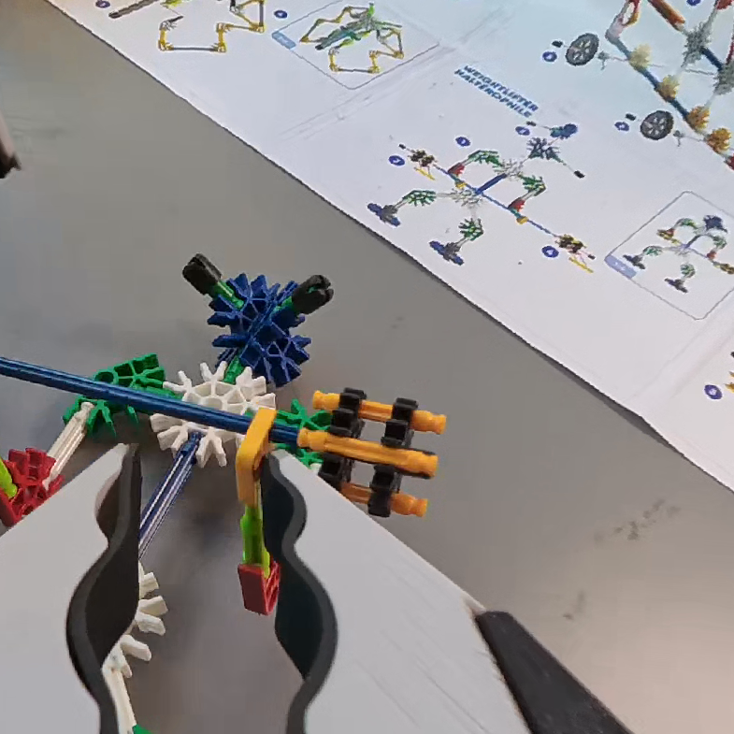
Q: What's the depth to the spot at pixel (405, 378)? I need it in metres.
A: 0.282 m
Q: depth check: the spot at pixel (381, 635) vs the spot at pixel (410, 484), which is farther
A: the spot at pixel (410, 484)
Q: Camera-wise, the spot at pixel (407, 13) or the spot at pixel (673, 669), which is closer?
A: the spot at pixel (673, 669)
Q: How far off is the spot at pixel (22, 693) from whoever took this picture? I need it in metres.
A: 0.071 m
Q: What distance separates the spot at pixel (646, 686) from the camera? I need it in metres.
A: 0.223 m
